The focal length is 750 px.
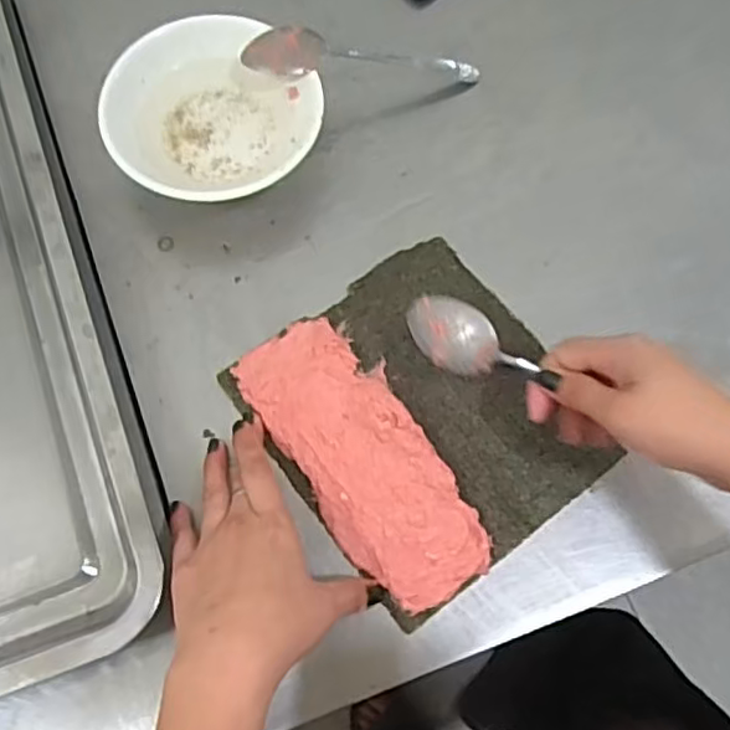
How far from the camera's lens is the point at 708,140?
21.38 inches

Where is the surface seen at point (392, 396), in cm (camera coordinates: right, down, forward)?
(1.7, 1.9, 46.2)

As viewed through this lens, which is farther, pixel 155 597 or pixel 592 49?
pixel 592 49

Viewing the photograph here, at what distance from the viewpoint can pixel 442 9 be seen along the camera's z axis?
58.9 cm

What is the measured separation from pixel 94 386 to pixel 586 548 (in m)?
0.31

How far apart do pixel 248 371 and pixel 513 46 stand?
0.33 meters

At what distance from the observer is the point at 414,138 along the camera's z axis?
0.55 metres

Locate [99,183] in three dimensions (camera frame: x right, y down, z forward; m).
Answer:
(-0.188, -0.129, 0.528)

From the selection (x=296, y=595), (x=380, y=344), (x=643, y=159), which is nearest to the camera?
(x=296, y=595)

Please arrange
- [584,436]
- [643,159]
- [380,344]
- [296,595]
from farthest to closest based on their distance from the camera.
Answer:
1. [643,159]
2. [380,344]
3. [584,436]
4. [296,595]

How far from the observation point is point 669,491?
466 millimetres

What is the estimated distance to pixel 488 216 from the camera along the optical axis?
0.53 metres

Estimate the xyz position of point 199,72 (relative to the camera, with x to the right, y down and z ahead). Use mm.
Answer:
(-118, -208, 533)

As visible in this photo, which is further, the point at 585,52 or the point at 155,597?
the point at 585,52

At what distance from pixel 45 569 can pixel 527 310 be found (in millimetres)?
342

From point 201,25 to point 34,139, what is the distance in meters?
0.14

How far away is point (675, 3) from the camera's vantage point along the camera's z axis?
584 millimetres

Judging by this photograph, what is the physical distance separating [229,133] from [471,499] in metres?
0.30

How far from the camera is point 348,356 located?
0.48 m

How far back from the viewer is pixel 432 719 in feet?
3.67

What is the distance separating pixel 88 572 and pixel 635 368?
1.078 feet

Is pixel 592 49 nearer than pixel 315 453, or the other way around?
pixel 315 453

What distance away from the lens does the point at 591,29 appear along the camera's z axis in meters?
0.58
